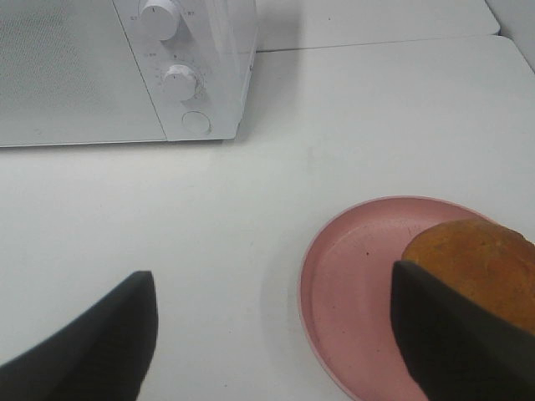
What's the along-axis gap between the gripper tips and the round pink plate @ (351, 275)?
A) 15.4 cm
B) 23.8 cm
B) 23.8 cm
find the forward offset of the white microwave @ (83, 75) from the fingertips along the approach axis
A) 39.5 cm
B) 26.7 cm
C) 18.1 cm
A) 39.5 cm
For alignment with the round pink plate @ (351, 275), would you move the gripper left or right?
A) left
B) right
B) right
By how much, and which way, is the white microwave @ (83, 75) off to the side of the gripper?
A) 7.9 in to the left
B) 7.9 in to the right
A) 7.9 in to the left
